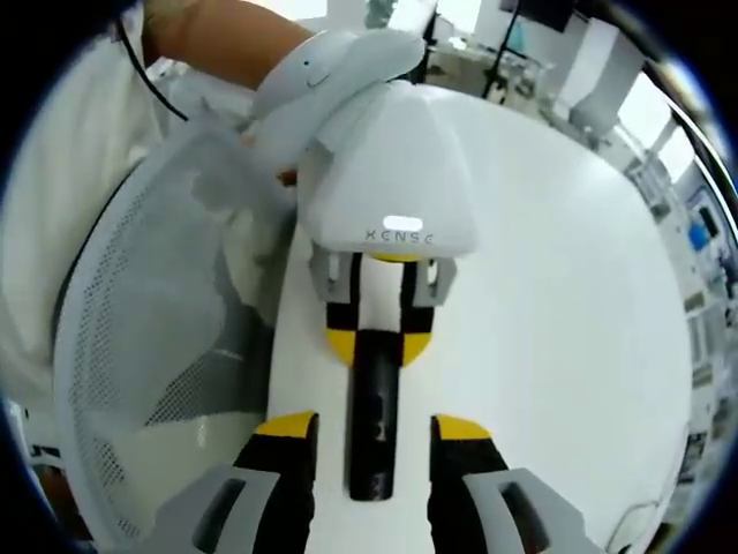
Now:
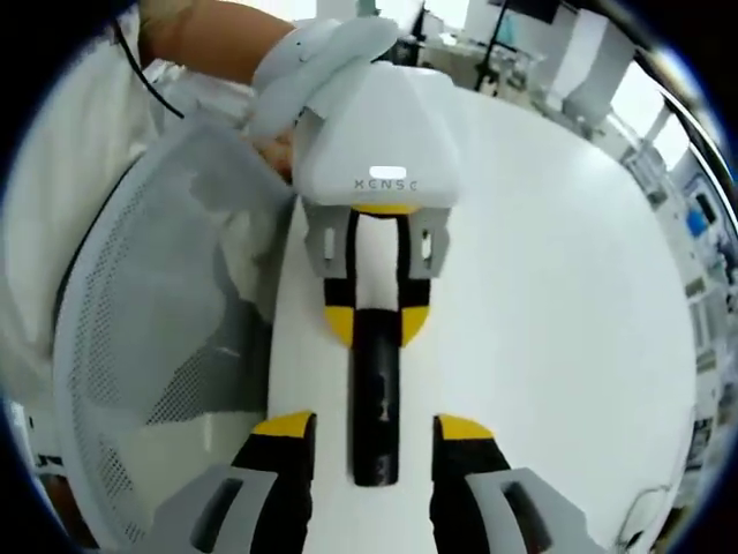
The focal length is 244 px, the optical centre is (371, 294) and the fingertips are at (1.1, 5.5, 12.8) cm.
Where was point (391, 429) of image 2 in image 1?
[388, 446]
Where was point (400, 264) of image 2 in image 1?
[404, 290]
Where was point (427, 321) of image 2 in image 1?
[429, 345]
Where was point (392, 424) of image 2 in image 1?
[389, 442]
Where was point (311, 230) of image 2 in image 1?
[316, 254]
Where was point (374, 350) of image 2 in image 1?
[374, 368]
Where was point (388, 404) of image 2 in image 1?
[385, 424]
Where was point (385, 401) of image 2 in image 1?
[383, 421]
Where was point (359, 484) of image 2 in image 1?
[354, 498]
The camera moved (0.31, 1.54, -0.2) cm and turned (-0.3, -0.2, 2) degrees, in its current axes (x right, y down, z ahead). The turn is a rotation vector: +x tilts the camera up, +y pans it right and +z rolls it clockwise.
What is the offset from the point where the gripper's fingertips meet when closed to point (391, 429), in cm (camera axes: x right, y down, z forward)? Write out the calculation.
Match in image 1: (388, 446)
Lens distortion: too large to triangulate
Depth by eye ≈ 18.0 cm
Right of the camera ≈ 1.7 cm
Down from the camera ≈ 11.2 cm
Offset = (right, down, depth) - fingertips = (1.7, 11.2, 18.0) - (1.1, 5.5, 12.8) = (0.6, 5.7, 5.2) cm
Between the fingers? no
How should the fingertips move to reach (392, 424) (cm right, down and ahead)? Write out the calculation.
Match in image 1: (389, 442)
Lens distortion: too large to triangulate
Depth by eye ≈ 18.2 cm
Right of the camera ≈ 1.8 cm
Down from the camera ≈ 10.8 cm
Offset = (right, down, depth) - fingertips = (1.8, 10.8, 18.2) - (1.1, 5.5, 12.8) = (0.7, 5.3, 5.4) cm
Between the fingers? no
